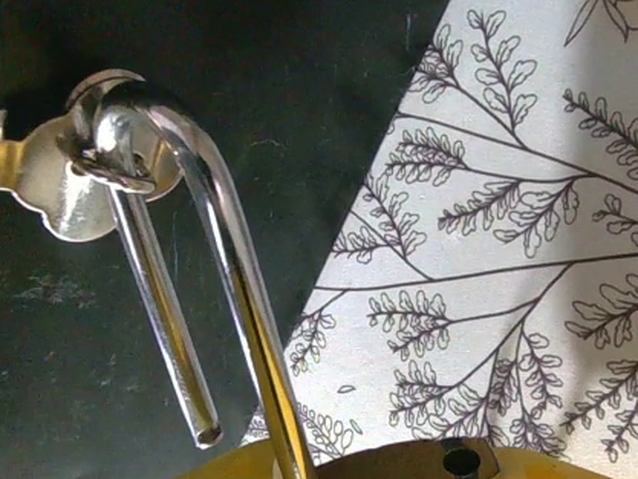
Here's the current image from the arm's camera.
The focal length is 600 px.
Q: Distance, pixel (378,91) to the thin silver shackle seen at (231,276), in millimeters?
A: 55
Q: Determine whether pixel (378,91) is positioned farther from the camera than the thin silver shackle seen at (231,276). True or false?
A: True
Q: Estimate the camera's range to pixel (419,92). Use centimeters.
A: 11.2
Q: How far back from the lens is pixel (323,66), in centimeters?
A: 10.5
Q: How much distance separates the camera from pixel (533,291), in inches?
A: 3.9
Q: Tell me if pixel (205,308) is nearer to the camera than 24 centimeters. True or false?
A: True
